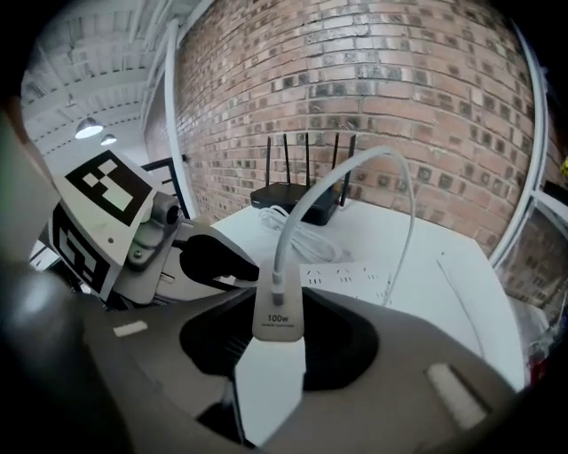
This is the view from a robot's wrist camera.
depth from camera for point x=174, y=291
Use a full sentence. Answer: In this image, the depth of point x=174, y=291 is roughly 0.074 meters.
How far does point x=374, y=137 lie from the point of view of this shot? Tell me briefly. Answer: The scene depth at point x=374, y=137 is 0.331 meters.
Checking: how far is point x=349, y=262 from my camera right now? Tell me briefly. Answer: The image puts point x=349, y=262 at a depth of 0.216 meters.
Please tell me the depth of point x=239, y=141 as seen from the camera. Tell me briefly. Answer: The range from the camera to point x=239, y=141 is 0.660 meters.
